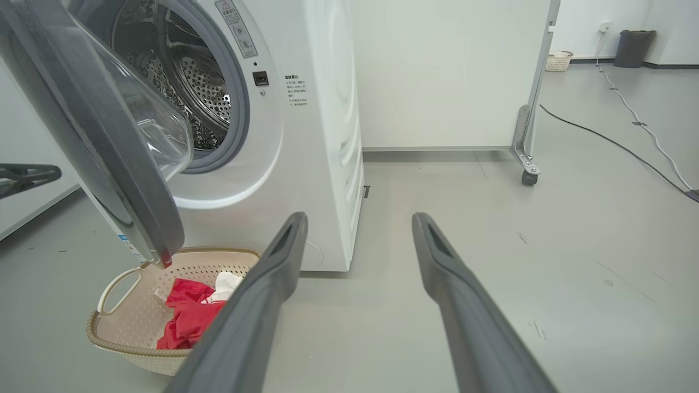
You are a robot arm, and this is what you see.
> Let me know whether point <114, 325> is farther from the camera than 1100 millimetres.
nope
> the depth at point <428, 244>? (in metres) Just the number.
0.102
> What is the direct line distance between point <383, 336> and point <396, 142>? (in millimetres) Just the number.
771
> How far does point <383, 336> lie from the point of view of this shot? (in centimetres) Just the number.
54.1
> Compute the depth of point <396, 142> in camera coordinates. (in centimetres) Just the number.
107.2
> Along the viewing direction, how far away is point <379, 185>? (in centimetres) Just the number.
104.1
